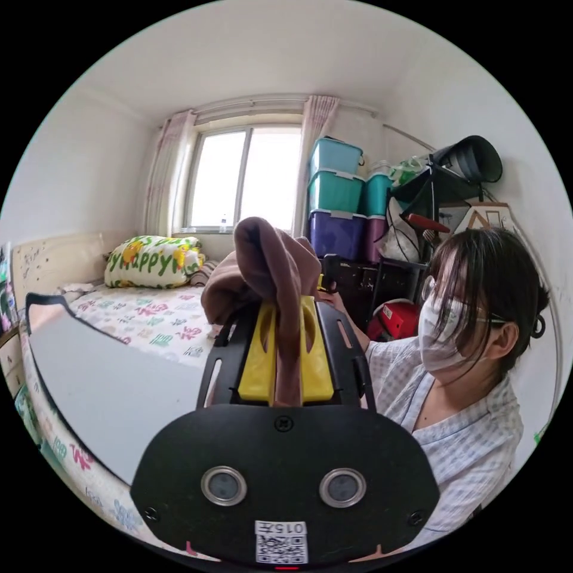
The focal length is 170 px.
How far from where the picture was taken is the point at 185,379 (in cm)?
45.2

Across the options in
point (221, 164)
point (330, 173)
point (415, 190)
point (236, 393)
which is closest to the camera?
point (236, 393)

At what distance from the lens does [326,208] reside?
1.144 meters

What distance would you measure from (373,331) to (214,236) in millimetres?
1893

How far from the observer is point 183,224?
77.44 inches

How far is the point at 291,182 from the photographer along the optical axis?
1.786 meters

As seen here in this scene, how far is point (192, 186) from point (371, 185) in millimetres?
2230

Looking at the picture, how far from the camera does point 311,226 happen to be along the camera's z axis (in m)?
1.333

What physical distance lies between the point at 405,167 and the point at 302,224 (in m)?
1.019

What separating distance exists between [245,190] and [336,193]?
1.291 meters

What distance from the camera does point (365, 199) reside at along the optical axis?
3.820 feet

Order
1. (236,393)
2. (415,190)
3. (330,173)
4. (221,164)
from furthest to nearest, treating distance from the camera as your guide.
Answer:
(221,164)
(330,173)
(415,190)
(236,393)

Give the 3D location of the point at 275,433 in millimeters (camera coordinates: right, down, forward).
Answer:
(-4, 45, 43)

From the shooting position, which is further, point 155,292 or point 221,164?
point 221,164

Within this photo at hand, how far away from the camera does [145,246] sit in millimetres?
1279

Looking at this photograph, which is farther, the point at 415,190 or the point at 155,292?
the point at 155,292

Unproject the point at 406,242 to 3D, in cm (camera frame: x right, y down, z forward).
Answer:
(72.0, -29.9, 84.0)

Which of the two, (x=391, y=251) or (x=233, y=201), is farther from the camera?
(x=233, y=201)

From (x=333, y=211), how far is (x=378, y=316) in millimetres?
835

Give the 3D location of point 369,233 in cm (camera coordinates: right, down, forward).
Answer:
(63.0, -44.9, 115.6)

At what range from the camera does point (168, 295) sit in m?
1.195

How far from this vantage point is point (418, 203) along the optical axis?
572 millimetres

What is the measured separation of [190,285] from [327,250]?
1.367m
